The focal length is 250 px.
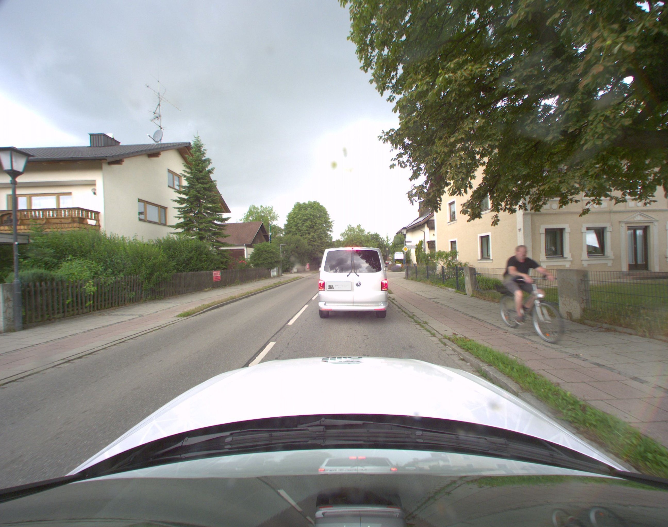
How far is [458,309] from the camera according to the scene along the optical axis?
745 centimetres

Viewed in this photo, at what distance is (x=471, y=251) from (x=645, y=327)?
39.9 feet

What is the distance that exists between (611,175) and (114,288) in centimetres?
1514

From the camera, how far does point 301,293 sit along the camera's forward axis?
12.9m

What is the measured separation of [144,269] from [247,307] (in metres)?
4.43

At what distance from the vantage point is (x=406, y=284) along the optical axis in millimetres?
15786

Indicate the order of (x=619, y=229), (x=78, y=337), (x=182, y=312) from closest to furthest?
(x=78, y=337) → (x=182, y=312) → (x=619, y=229)

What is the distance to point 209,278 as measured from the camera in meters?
14.3

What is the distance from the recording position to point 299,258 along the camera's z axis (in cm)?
4110

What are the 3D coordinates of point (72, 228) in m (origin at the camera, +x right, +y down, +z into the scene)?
(-12.58, -1.58, 11.83)

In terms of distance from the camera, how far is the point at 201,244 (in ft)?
47.3

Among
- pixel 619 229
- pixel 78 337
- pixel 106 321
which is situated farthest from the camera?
pixel 619 229

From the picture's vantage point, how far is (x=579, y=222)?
38.3 ft

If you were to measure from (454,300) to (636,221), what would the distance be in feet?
34.6

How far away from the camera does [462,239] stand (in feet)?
55.2

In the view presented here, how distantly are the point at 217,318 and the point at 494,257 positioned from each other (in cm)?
1374

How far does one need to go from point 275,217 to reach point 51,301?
148ft

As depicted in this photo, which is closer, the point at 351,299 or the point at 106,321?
the point at 351,299

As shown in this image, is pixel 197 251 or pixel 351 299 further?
pixel 197 251

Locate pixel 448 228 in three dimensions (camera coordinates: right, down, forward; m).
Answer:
(8.26, -2.48, 18.88)

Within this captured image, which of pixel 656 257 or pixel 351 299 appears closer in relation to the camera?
pixel 351 299

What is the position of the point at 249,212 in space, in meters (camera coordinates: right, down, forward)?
(-16.84, -9.37, 47.39)

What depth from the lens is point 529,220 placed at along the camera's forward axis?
37.8 ft
